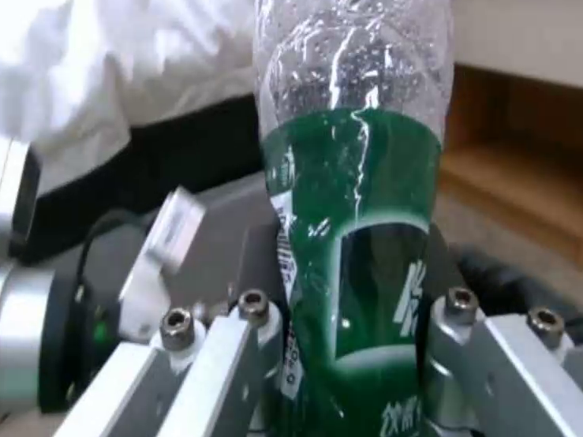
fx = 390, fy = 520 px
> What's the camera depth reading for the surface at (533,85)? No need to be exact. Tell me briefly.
104 cm or so.
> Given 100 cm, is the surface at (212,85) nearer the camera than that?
yes
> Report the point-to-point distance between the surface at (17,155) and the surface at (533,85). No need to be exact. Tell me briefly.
It comes to 118 cm.
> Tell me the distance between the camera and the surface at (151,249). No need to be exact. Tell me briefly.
Looks like 26 cm.
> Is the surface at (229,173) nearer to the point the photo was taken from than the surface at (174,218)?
no
